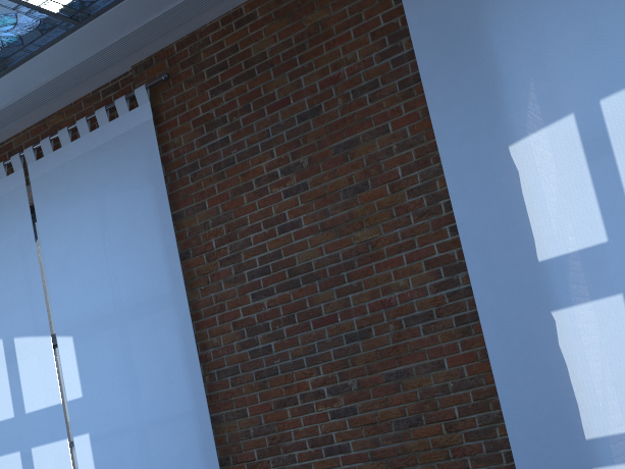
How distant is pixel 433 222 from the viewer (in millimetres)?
4829

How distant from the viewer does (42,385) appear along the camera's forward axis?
6.23m

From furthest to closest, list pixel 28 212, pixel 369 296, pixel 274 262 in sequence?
pixel 28 212
pixel 274 262
pixel 369 296

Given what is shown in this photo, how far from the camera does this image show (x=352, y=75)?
518 centimetres

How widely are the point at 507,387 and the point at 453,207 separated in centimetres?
95

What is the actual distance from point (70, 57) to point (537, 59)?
2935mm

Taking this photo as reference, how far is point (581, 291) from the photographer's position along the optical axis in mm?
4310

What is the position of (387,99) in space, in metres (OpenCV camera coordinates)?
(0.41, -0.73, 5.04)

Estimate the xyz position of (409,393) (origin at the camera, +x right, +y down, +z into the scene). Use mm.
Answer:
(518, 848, 4808)

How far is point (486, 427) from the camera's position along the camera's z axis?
4.57 m

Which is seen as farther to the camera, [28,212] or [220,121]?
[28,212]

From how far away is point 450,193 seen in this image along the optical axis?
4.71 meters

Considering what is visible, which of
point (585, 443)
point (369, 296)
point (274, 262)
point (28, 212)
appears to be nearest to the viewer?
point (585, 443)

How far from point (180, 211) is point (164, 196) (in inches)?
5.5

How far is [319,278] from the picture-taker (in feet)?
17.0

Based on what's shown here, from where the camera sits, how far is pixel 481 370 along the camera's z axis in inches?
182

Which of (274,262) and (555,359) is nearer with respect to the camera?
(555,359)

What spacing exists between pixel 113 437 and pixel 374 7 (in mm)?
3143

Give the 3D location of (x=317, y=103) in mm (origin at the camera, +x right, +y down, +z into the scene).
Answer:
(27, -749, 5287)

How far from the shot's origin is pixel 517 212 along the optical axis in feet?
14.8

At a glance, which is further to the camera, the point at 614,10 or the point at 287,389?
the point at 287,389

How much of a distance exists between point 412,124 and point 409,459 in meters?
1.79

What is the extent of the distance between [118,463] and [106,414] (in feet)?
1.10
